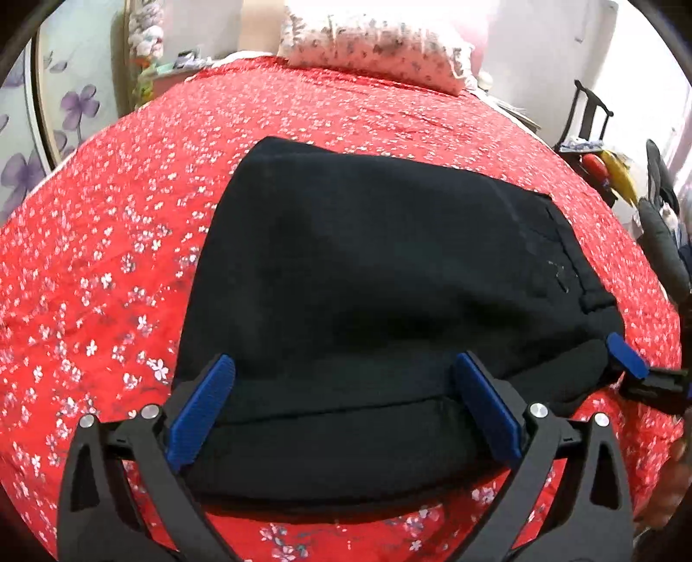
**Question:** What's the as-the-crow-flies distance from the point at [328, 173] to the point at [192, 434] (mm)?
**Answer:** 167mm

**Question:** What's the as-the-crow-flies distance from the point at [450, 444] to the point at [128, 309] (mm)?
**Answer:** 187mm

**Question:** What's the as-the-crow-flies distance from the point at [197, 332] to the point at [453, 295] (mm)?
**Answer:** 135mm

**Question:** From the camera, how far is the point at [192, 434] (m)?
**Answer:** 0.065m

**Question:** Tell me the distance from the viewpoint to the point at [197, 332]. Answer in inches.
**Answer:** 4.5in

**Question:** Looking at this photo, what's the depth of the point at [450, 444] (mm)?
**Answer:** 92mm

